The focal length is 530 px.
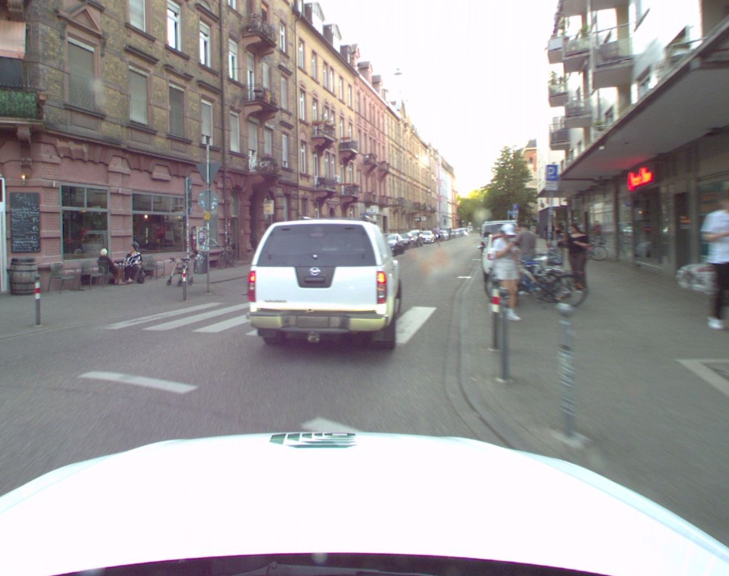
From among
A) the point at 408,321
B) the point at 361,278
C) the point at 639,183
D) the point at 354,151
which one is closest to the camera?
the point at 361,278

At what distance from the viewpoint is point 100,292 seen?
14.0 meters

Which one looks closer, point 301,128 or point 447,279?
point 447,279

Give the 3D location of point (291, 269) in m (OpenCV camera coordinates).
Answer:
(-0.93, -0.23, 6.33)

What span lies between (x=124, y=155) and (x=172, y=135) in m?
2.92

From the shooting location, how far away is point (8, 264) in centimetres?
1315

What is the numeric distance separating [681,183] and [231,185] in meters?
17.3

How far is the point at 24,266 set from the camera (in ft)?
41.6

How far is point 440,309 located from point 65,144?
11537 mm

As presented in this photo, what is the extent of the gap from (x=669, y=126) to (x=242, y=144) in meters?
18.4

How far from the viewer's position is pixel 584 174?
2275 centimetres

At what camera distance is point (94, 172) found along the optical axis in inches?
604

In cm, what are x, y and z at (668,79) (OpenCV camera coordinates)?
(448, -311, 816)

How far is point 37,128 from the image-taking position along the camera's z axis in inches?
506

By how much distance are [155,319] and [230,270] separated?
12299mm

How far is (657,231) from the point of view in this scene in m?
19.1

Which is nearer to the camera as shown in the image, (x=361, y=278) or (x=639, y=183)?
(x=361, y=278)

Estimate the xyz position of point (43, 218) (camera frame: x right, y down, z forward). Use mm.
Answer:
(-8917, -1877, 13490)

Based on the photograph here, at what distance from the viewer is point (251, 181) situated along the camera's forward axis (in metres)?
25.3

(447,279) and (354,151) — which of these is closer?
(447,279)

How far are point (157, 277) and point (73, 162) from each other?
4.94 metres

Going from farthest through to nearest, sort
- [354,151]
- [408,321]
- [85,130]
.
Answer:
[354,151], [85,130], [408,321]

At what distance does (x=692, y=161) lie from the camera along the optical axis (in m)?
13.6
